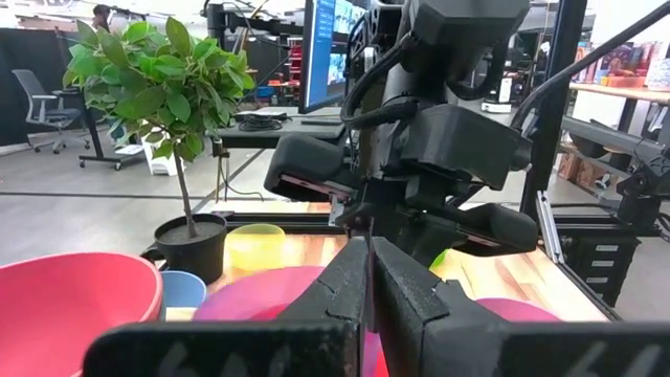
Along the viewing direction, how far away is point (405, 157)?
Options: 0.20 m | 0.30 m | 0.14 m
0.20 m
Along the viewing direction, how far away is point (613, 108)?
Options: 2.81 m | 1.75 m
2.81 m
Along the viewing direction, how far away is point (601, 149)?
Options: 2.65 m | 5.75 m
2.65 m
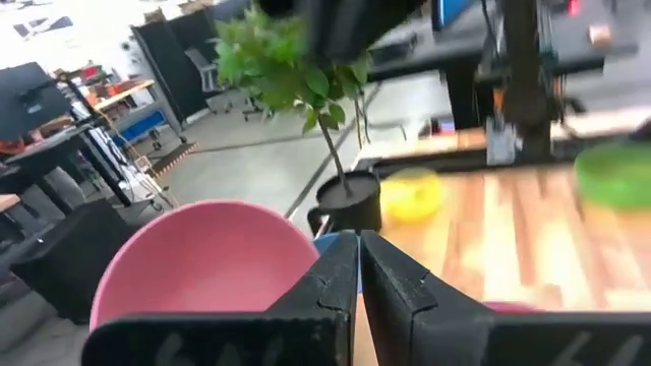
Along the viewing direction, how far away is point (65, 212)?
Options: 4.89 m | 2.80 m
2.80 m
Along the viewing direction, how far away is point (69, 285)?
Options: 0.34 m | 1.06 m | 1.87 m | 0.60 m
1.87 m
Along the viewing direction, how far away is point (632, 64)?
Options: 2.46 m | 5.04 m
2.46 m
